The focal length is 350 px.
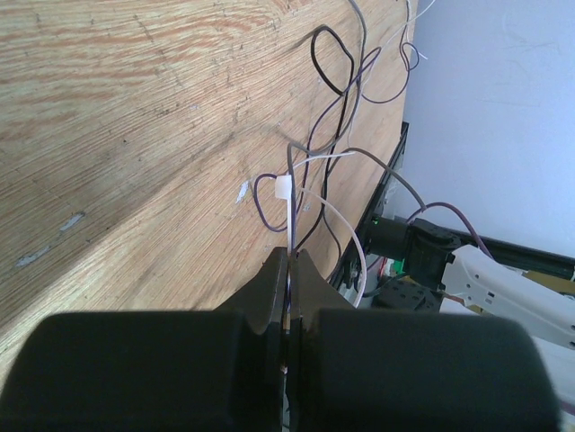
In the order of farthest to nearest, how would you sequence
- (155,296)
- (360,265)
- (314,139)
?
(360,265) > (314,139) > (155,296)

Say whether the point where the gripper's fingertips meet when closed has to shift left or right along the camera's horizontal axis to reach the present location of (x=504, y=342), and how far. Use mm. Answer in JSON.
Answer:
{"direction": "right", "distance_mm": 26}

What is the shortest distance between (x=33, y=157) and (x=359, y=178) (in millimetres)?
423

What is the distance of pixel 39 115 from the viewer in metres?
0.10

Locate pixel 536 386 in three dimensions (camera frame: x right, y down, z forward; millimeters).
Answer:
(21, 15, 30)

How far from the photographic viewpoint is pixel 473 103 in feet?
2.22

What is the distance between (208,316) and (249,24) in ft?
0.59

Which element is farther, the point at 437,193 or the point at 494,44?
the point at 437,193

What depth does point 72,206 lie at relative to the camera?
11.5 centimetres

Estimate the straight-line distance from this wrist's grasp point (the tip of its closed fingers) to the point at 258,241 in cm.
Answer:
9.7

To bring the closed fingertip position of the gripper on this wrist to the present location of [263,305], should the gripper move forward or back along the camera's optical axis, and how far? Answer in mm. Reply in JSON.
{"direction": "back", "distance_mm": 66}

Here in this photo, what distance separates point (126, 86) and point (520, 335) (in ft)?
0.43

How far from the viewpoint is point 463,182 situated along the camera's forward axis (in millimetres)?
787

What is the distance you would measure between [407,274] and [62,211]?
520 millimetres

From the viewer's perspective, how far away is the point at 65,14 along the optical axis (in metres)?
0.10

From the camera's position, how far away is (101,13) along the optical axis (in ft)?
0.35

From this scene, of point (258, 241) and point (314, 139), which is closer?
point (258, 241)

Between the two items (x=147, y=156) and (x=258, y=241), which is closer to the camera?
(x=147, y=156)

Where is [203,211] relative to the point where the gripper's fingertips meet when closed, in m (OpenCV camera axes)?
(-0.037, -0.021, 0.031)

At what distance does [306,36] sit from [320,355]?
0.25 metres

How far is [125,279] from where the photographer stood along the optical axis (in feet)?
0.47

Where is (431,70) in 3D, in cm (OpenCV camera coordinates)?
(27.6, -28.1, 67.1)

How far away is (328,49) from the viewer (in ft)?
0.91

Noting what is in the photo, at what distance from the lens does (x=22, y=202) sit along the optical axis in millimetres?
101

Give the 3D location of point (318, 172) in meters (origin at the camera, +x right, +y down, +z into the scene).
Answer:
(0.028, -0.041, 0.324)

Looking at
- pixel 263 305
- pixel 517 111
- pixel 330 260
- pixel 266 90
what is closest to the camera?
pixel 263 305
